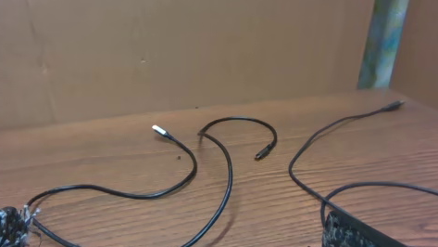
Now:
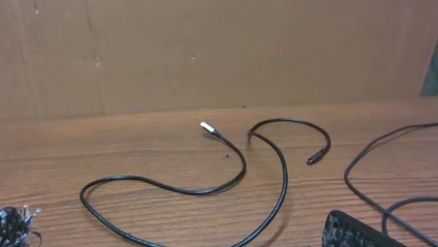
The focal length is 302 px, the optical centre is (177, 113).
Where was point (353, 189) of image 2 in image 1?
[296, 181]
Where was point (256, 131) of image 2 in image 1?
[207, 131]
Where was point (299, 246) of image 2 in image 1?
[245, 240]
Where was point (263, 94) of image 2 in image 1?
[214, 94]
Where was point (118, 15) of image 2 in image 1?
[62, 20]
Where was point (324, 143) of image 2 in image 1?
[271, 138]
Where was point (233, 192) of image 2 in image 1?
[184, 193]
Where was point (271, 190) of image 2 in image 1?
[220, 188]
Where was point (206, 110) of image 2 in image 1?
[159, 112]
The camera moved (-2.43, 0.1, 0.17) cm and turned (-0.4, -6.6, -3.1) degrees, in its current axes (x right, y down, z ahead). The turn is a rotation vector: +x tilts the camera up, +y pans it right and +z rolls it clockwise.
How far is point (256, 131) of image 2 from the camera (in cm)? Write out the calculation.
In image 1: (207, 131)
Lens distortion: small
Without the rotation = (207, 131) rotated by (0.4, 6.6, 3.1) degrees = (242, 132)
Disparity in x = 242 − 256 = -14 px
Pixels from centre = 242 − 177 = 65 px
Depth = (focal length × move right − pixels from centre × move ahead) ÷ disparity = (302 × (-2.43) − 65 × 0.17) ÷ (-14) = (-733.86 − 11.05) ÷ (-14) = -744.91 ÷ (-14) = 53.2 cm
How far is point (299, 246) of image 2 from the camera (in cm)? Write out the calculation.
In image 1: (245, 240)
Lens distortion: small
Without the rotation = (245, 240) rotated by (0.4, 6.6, 3.1) degrees = (275, 246)
Disparity in x = 275 − 299 = -24 px
Pixels from centre = 275 − 177 = 98 px
Depth = (focal length × move right − pixels from centre × move ahead) ÷ disparity = (302 × (-2.43) − 98 × 0.17) ÷ (-24) = (-733.86 − 16.66) ÷ (-24) = -750.52 ÷ (-24) = 31.3 cm
